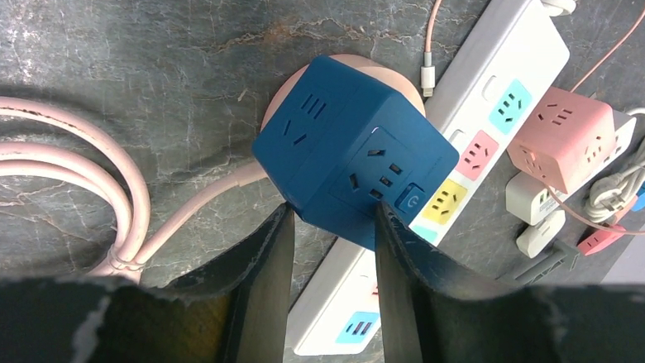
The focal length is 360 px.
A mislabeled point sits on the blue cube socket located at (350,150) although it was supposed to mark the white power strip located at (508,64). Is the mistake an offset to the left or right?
left
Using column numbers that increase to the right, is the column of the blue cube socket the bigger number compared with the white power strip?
no
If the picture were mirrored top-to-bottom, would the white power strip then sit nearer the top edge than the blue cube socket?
no
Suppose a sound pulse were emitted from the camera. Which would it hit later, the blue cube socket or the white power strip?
the white power strip
